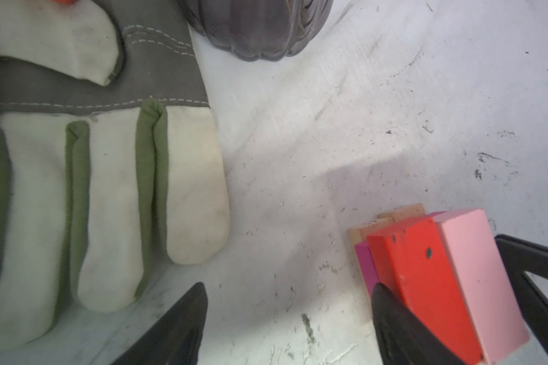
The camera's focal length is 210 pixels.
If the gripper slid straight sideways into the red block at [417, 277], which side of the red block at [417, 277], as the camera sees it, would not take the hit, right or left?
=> Right.
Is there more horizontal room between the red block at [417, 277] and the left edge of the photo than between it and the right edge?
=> Yes.
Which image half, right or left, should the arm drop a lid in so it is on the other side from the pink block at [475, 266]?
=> Left.
